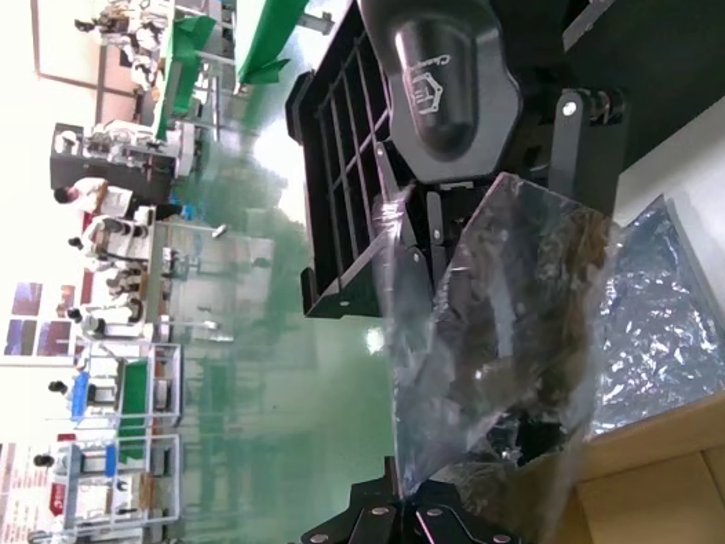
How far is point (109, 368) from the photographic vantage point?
6592mm

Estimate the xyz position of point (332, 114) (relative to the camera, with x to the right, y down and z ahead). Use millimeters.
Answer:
(-38, -205, 708)

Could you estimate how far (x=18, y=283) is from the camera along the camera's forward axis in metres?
7.15

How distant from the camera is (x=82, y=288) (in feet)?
24.39

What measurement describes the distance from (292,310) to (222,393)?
6.118 ft

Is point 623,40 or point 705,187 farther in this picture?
point 705,187

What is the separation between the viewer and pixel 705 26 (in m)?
0.32

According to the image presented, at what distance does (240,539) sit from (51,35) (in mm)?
6415

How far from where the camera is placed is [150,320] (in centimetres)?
478.3

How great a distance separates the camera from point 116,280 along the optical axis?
15.822ft

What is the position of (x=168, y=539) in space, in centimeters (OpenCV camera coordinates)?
(-222.4, 307.3, 620.6)

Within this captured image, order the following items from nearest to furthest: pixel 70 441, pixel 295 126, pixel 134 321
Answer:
pixel 295 126
pixel 134 321
pixel 70 441

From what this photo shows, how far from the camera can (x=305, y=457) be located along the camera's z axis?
10.485 feet

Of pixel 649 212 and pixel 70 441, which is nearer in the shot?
pixel 649 212

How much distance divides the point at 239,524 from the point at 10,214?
5.54 m

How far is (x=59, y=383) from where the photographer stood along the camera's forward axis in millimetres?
6620

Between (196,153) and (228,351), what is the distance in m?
3.03

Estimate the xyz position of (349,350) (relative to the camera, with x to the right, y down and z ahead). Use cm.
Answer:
(-6.6, 40.8, 281.5)

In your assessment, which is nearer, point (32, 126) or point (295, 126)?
point (295, 126)

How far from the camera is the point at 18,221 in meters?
7.29

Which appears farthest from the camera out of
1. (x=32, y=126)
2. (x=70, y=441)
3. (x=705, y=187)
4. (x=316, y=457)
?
(x=32, y=126)

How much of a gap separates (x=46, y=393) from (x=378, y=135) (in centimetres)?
769.1

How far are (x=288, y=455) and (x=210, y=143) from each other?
4.43 metres
